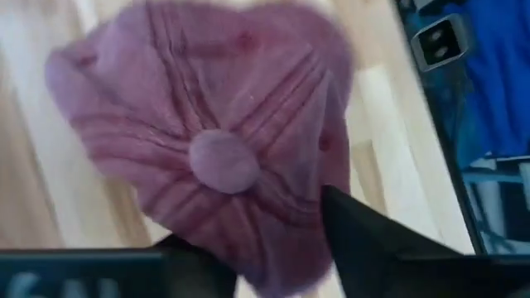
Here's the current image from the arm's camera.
Question: How far is the top button near <224, 161> displaced sideways from the gripper fingers in millimeters?
Answer: left: 24

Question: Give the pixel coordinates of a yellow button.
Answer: Yellow button not found.

